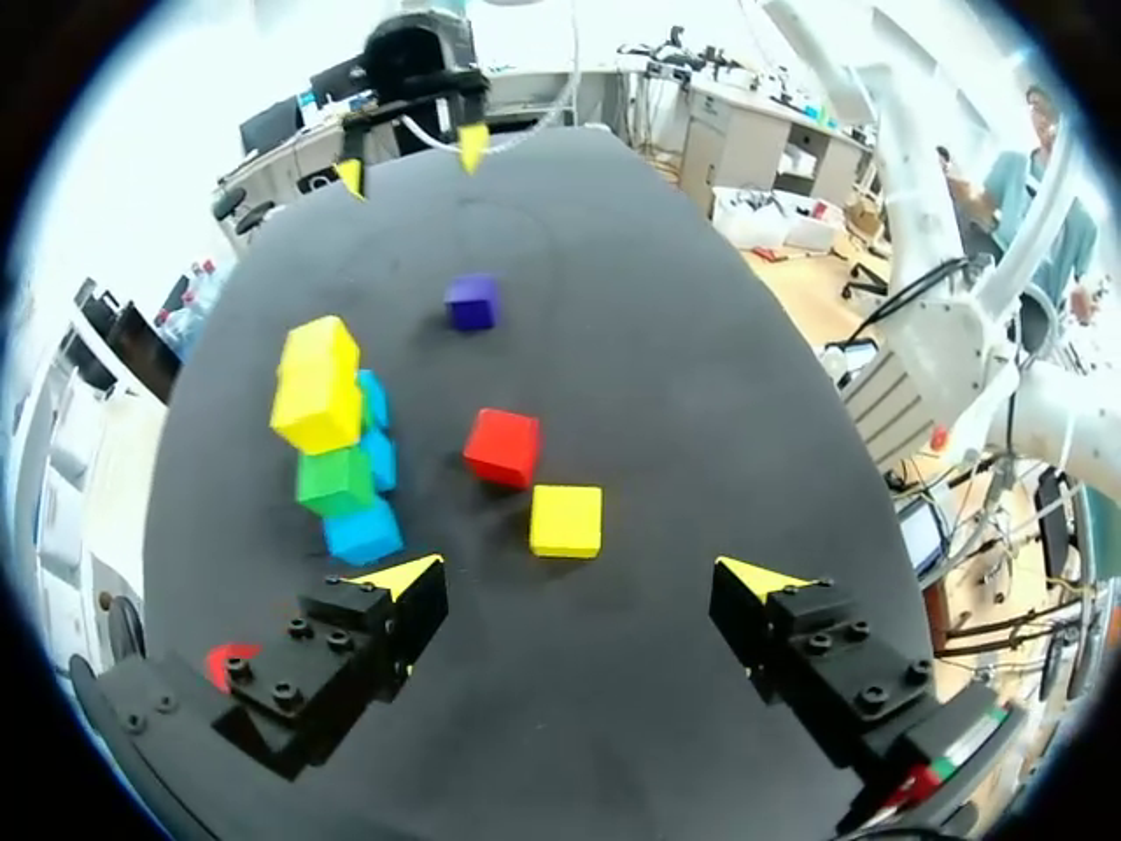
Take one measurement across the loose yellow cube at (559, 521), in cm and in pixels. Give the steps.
True span ≈ 3.3 cm
Endpoints: (529, 520), (601, 523)
Span in the image = √((601 - 529)² + (523 - 520)²) = 72 px
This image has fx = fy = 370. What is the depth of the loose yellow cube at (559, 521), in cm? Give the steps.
Distance from the camera = focal length · true span / span in the image = 370 · 3.3 / 72 = 17.0 cm
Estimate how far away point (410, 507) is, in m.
0.198
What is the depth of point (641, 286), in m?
0.290
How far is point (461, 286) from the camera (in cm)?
24.5
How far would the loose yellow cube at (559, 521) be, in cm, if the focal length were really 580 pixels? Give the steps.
Distance from the camera = focal length · true span / span in the image = 580 · 3.3 / 72 = 26.6 cm
